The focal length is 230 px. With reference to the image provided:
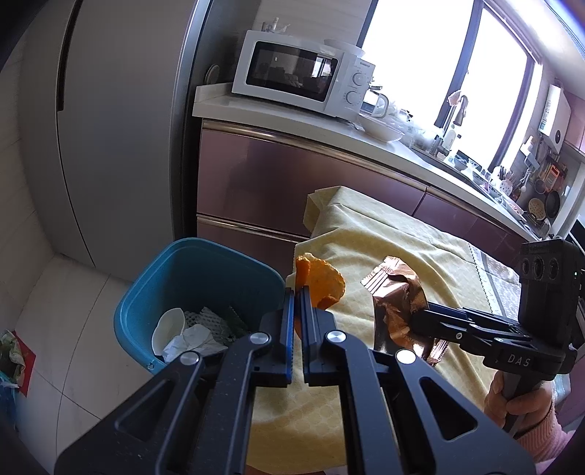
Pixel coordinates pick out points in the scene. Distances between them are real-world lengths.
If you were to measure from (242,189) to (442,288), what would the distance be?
57.9 centimetres

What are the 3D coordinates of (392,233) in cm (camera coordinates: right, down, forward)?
(17.7, -0.6, 38.2)

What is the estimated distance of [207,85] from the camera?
50.1 centimetres

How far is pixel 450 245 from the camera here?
423 millimetres

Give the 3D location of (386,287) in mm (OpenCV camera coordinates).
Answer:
(68, 38, 156)

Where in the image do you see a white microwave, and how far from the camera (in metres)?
[300, 75], 0.600 metres

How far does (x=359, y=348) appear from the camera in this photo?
0.072 metres

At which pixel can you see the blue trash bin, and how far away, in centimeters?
[190, 270], 32.8 centimeters

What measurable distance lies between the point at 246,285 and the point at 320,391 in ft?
0.686

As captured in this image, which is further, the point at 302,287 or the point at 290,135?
the point at 290,135

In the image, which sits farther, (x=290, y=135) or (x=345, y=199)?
(x=290, y=135)

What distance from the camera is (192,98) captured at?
0.477 metres

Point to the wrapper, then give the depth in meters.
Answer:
(397,303), 0.152 meters

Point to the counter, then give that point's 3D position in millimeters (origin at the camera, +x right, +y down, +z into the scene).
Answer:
(329, 128), at (94, -293, 557)

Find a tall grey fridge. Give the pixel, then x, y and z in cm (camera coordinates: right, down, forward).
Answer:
(121, 110), at (-44.7, -32.5, 37.9)

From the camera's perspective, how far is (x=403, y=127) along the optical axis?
37.67 inches

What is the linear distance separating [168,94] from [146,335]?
1.619ft

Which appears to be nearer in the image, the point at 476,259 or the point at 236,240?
the point at 476,259

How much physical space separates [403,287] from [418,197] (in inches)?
24.87

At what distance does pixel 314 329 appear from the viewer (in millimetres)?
84

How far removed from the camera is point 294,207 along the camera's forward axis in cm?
69.7

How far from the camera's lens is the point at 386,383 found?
6.4cm
